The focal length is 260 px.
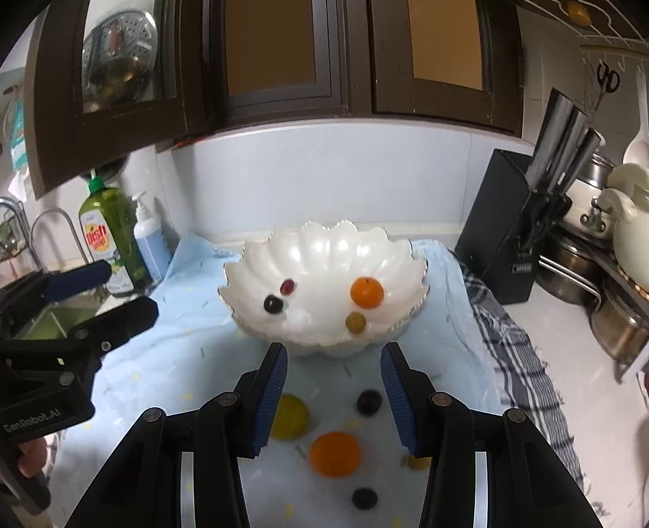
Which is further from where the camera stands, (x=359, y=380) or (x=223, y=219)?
(x=223, y=219)

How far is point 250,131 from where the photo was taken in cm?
40.6

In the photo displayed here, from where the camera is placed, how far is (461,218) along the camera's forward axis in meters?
0.489

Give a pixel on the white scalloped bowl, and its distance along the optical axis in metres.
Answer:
(330,248), 0.469 metres

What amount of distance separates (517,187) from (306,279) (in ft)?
1.163

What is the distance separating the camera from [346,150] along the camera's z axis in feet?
1.389

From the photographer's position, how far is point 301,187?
45.9 cm

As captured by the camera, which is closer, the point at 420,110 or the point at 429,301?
the point at 429,301

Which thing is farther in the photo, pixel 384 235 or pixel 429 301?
pixel 384 235

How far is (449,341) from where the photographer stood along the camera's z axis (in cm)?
30.5

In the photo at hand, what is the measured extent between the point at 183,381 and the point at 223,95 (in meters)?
0.569

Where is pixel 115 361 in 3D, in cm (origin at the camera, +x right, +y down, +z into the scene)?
(-32.3, 14.2, 29.1)

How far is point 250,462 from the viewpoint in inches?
7.64

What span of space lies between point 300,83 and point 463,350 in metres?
0.588

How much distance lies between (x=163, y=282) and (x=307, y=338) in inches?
12.99

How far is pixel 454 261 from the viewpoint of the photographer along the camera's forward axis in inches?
16.71

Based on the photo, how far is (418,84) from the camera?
406 millimetres

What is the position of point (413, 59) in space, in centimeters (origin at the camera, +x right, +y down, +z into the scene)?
(16.6, -40.3, 38.1)
